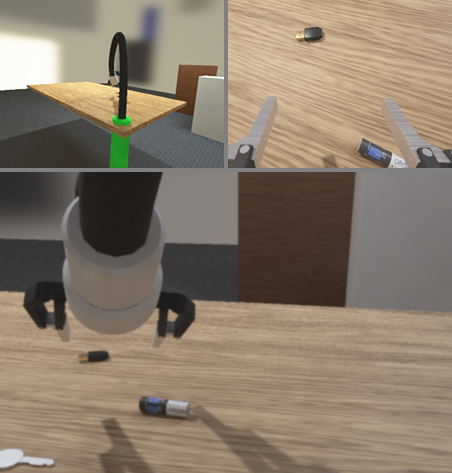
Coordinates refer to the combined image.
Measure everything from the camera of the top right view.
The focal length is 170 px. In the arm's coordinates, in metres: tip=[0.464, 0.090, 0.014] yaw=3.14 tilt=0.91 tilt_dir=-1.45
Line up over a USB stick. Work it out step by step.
USB stick: at (310, 34)
Spot straight below the gripper: (334, 115)
Offset right in the picture ≈ -0.030 m
Offset up in the picture ≈ 0.108 m
Picture right, in the arm's axes = (cos(yaw), sin(yaw)) = (cos(3.14), sin(3.14)) = (-1.000, 0.002)
Picture up, in the arm's axes = (-sin(yaw), cos(yaw)) = (-0.002, -1.000)
Move = offset right × picture right + offset up × picture up = -0.030 × (-1.000, 0.002) + 0.108 × (-0.002, -1.000) = (0.030, -0.108) m
Goal = tip + move = (0.464, 0.090) + (0.030, -0.108) = (0.494, -0.018) m
Distance to move = √(0.030² + (-0.108)²) = 0.112 m
Already lined up (within 0.02 m)? 0.112 ≥ 0.02, so no
